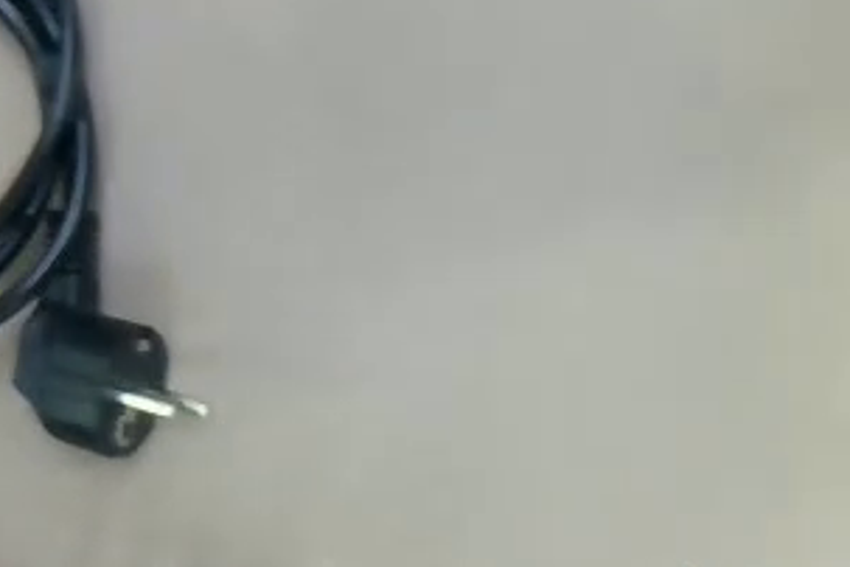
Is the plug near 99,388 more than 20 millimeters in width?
yes

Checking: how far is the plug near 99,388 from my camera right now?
The camera is 0.260 meters from the plug near 99,388.

